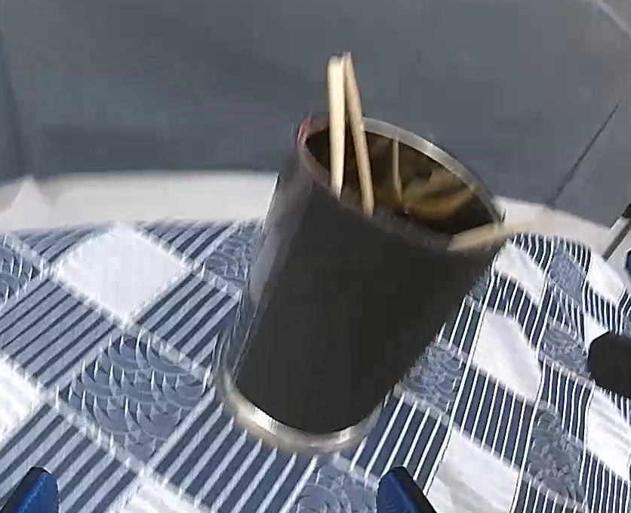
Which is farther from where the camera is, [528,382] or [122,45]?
[528,382]

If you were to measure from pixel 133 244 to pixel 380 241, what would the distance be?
0.236 metres

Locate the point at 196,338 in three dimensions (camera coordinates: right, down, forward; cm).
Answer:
(-7.9, 5.4, 29.9)

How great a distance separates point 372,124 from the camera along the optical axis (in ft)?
0.800

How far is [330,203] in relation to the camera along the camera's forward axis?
0.174m

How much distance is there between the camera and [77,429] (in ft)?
0.731

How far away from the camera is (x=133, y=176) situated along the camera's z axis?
15.82 inches

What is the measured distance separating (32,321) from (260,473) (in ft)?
0.588

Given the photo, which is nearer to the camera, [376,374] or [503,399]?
[376,374]

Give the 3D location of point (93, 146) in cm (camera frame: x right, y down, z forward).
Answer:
(-18.4, -10.3, 36.4)

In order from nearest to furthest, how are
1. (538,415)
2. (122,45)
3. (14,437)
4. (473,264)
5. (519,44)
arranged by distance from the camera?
(473,264)
(14,437)
(122,45)
(538,415)
(519,44)

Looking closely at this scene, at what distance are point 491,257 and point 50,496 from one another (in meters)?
0.183

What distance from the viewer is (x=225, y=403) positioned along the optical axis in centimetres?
26.9

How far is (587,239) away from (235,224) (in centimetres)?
70.9

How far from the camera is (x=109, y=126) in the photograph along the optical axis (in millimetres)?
357

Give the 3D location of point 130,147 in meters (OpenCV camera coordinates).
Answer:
(-0.157, -0.101, 0.380)

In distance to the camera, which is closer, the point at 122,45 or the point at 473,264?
the point at 473,264

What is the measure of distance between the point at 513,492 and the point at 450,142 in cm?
37.1

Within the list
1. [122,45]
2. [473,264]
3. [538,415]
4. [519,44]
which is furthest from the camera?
[519,44]

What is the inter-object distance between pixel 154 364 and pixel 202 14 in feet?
0.868

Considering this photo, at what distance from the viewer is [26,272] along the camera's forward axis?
0.949 ft

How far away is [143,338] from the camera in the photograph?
28.4 cm

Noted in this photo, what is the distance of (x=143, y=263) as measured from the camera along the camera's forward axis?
33.2cm
